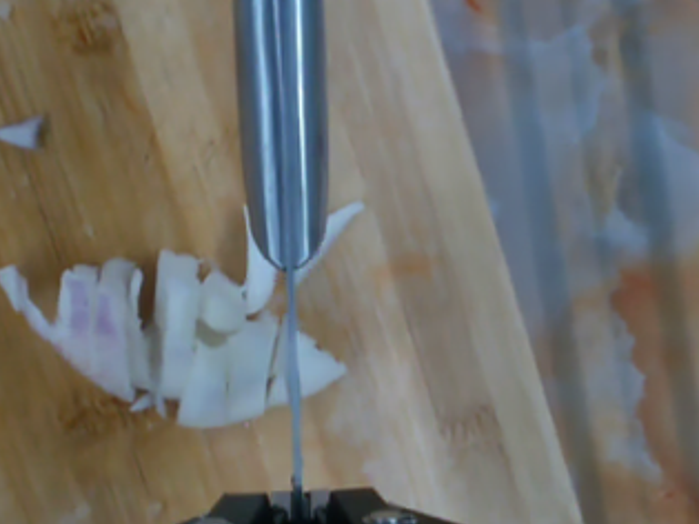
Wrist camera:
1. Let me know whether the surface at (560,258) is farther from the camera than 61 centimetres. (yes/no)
no
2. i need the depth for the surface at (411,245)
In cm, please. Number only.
33.7
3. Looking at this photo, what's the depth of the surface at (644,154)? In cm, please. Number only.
35.9
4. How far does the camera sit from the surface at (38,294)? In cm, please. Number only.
32.5
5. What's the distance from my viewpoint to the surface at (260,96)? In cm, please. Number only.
16.1
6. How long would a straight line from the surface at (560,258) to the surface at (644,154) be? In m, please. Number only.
0.047
